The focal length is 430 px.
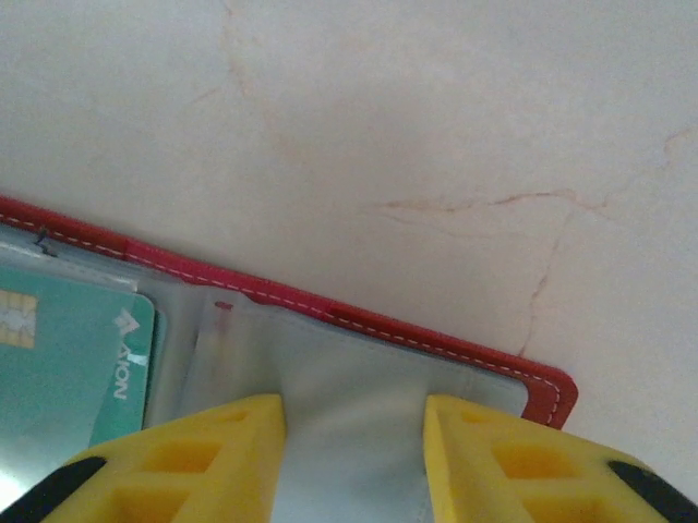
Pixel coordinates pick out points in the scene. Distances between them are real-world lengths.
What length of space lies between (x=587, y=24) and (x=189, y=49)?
0.235 ft

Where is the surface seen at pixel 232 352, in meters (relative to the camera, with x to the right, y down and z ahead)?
(-0.024, 0.019, 0.089)

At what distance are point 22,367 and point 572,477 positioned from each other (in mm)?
100

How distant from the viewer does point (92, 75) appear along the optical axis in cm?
7.8

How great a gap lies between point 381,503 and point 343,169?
0.249 feet

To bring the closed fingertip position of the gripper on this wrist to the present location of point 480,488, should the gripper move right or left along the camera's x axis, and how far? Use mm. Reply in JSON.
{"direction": "right", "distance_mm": 17}

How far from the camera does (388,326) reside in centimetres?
9.1

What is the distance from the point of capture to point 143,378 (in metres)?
0.086

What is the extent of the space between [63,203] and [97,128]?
0.017m

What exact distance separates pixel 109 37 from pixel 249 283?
52 mm

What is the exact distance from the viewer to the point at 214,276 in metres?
0.087

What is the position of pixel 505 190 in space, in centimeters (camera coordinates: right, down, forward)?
(3.1, -1.4, 8.4)

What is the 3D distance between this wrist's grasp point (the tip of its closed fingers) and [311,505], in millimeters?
25

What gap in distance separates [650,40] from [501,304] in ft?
0.181

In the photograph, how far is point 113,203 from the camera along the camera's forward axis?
0.278 ft

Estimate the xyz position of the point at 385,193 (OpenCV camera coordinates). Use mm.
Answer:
(8, -13, 84)

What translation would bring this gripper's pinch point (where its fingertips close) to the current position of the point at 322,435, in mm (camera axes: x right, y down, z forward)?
(-7, 5, 0)

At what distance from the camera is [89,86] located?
79mm

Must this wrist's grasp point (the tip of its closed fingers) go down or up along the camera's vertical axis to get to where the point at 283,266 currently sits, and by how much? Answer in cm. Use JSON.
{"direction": "up", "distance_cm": 3.3}

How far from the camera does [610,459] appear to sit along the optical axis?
0.065m

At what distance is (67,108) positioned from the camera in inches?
3.15

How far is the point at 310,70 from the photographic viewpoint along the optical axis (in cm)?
7.8
